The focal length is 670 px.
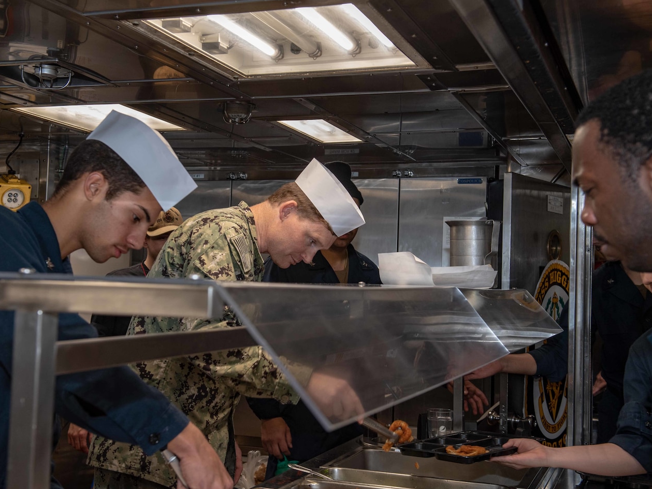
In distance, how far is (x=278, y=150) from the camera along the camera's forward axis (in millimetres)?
4150

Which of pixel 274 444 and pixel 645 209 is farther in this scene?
pixel 274 444

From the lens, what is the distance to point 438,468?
226cm

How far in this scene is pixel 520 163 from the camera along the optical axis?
4129mm

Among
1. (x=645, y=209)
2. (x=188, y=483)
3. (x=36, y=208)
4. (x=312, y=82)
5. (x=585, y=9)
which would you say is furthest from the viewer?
(x=312, y=82)

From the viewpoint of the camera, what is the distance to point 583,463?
184 centimetres

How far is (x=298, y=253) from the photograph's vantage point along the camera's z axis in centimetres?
208

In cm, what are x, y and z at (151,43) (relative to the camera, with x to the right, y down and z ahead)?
(-55, -63, 211)

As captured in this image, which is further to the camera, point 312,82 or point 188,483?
point 312,82

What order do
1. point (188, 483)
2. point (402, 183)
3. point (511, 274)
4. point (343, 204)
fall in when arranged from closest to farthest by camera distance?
point (188, 483) → point (343, 204) → point (511, 274) → point (402, 183)

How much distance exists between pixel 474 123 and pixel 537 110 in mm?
1377

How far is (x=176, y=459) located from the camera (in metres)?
1.07

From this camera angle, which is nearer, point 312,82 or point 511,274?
point 312,82

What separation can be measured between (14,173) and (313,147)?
72.7 inches

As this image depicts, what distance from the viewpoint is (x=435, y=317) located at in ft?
5.65

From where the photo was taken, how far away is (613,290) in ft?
9.96

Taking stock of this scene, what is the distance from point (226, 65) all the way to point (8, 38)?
730mm

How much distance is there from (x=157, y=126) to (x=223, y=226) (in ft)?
6.42

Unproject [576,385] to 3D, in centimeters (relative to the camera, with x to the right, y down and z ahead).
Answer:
(89, 50, 242)

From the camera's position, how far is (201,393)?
180 cm

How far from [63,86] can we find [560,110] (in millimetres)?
1854

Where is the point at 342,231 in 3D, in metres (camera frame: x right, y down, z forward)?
(0.05, -0.04, 2.05)

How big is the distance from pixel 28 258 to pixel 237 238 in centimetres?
64
